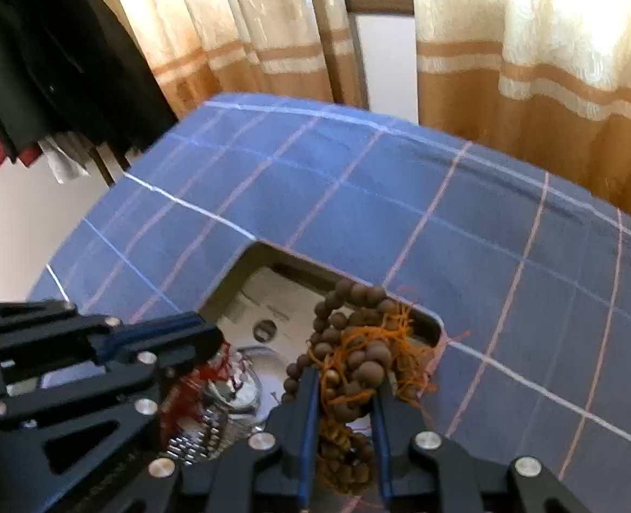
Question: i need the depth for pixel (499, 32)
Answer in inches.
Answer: 17.6

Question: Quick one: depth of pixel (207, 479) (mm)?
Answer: 65

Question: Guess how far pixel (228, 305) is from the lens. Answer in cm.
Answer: 24.5

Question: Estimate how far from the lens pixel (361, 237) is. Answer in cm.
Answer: 27.0

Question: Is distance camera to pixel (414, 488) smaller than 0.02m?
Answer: no

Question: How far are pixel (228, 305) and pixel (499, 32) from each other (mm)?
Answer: 648

